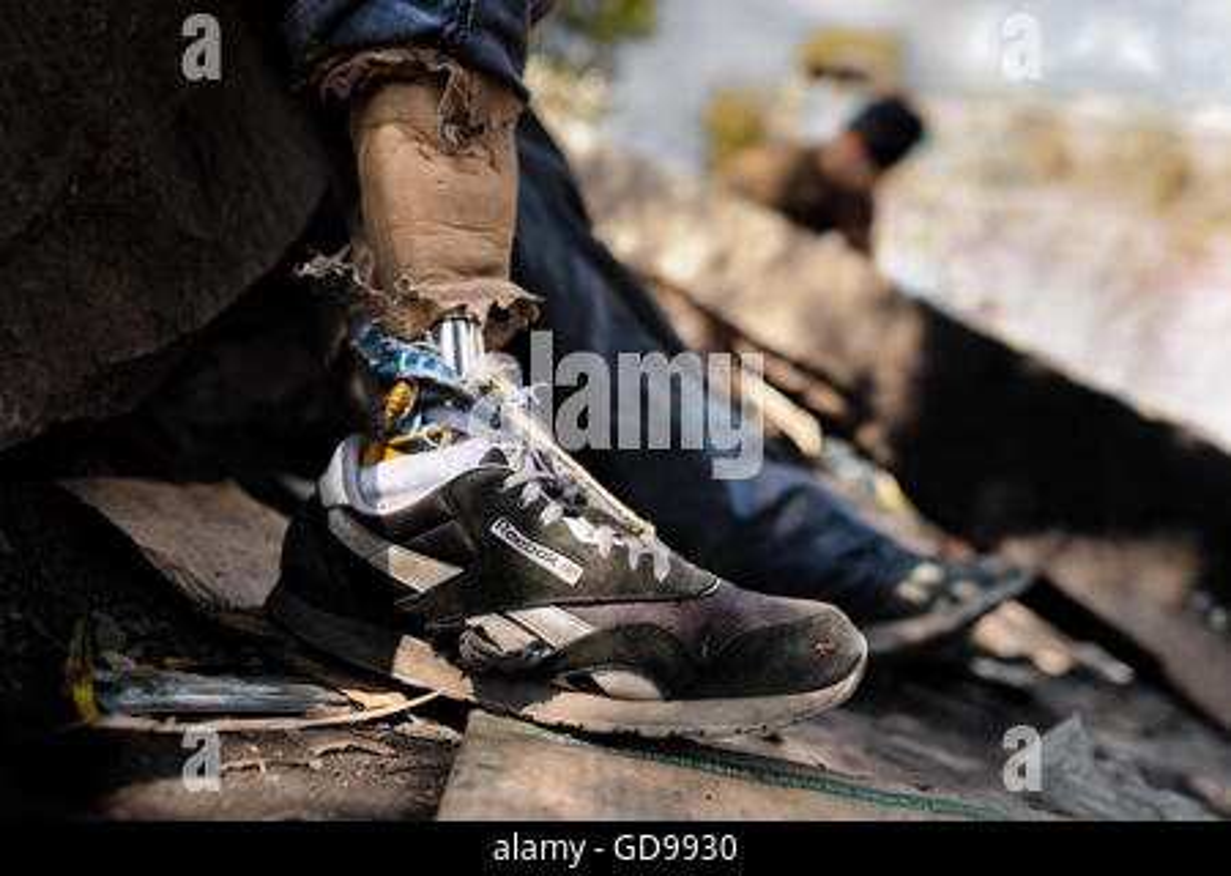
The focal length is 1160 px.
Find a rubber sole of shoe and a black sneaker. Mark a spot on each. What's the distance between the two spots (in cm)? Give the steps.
Rubber sole of shoe: at (545, 696), depth ≈ 56.1 cm
Black sneaker: at (545, 600), depth ≈ 55.8 cm
Difference across the image ≈ 4.7 cm
Depth difference = 56.1 - 55.8 = 0.3 cm
Straight-line distance = √(difference across the image² + depth difference²) = √(4.7² + 0.3²) = 4.7 cm
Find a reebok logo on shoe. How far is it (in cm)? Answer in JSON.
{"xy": [537, 551], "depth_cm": 55.9}
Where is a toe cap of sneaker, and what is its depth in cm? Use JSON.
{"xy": [789, 658], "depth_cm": 55.6}
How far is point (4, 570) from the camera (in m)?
0.591
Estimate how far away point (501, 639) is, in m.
0.557
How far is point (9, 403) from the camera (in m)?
0.596
